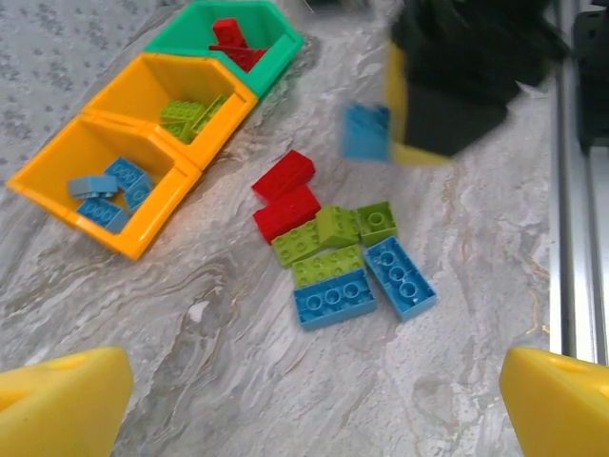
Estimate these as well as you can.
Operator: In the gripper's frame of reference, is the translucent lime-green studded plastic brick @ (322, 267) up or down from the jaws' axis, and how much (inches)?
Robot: For the arm to point straight at the translucent lime-green studded plastic brick @ (322, 267), its up/down shift in the end effector's frame is 4.1 inches down.
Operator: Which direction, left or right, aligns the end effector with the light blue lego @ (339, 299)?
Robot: I'm going with right.
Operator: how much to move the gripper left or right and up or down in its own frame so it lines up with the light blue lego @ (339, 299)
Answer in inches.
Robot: To center the light blue lego @ (339, 299) on the tool axis, the gripper moves 0.8 inches right and 4.3 inches down.
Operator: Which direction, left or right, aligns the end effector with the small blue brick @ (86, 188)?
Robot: I'm going with left.
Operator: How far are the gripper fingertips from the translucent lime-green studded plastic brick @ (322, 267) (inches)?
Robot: 9.6 inches, roughly.
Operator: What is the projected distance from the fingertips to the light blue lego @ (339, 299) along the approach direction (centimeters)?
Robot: Roughly 17.8 centimeters ahead of the tips.
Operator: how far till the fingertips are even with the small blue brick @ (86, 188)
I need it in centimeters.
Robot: The small blue brick @ (86, 188) is 33.4 centimeters ahead.
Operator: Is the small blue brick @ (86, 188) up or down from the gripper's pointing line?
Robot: In the end effector's frame, pointing straight at the small blue brick @ (86, 188) requires the gripper to move down.
